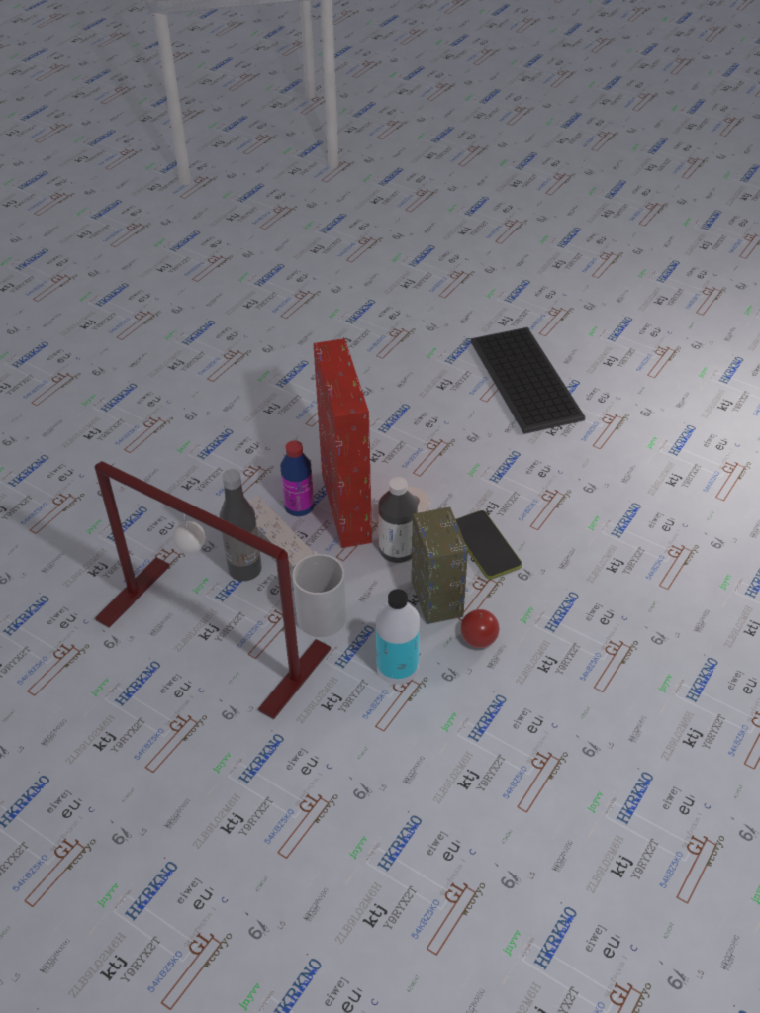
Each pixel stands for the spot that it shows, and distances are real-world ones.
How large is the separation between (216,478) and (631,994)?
3.793 ft

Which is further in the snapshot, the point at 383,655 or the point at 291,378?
the point at 291,378

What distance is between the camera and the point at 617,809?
1.69 m

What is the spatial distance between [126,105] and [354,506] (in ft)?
5.80

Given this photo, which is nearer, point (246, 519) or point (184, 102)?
point (246, 519)

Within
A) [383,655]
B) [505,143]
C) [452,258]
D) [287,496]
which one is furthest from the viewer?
[505,143]

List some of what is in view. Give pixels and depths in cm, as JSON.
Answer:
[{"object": "box", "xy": [438, 565], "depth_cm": 181.7}]

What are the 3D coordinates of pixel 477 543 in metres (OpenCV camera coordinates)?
(0.174, 0.066, 2.036)

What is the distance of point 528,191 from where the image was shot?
2.85 meters

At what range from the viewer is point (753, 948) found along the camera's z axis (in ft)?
5.06

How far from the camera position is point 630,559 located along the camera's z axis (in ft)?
6.62

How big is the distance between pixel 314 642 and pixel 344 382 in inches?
16.96

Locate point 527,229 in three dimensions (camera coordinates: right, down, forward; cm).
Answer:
(35.4, -66.4, 273.4)

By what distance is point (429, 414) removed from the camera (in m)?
2.28

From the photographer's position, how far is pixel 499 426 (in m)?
2.26

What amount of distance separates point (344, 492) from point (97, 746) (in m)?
0.57

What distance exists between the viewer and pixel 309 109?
314.8 centimetres

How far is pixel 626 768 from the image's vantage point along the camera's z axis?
5.683 feet
